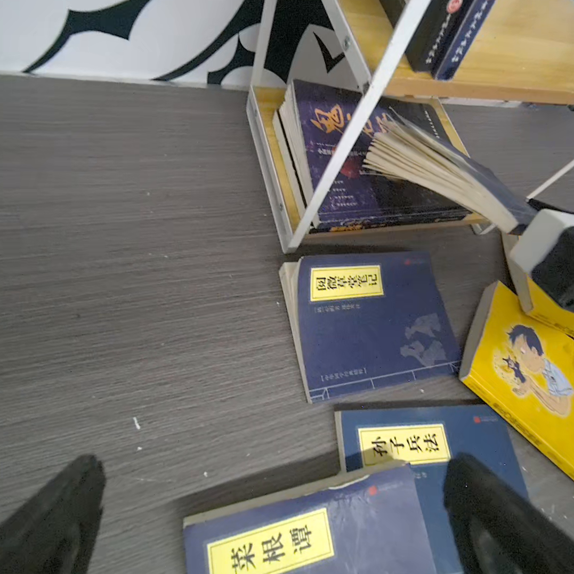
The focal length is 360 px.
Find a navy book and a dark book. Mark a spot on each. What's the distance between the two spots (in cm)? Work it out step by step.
Navy book: pixel (321, 543), depth ≈ 26.7 cm
Dark book: pixel (371, 325), depth ≈ 36.8 cm
Gap across the image ≈ 15.3 cm
Depth gap = 36.8 - 26.7 = 10.1 cm
Distance = sqrt(gap across the image^2 + depth gap^2) = sqrt(15.3^2 + 10.1^2) = 18.3 cm
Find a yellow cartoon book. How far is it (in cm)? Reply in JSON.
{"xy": [570, 403], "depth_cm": 38.1}
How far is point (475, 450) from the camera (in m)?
0.34
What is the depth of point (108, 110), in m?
0.41
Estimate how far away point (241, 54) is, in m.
0.48
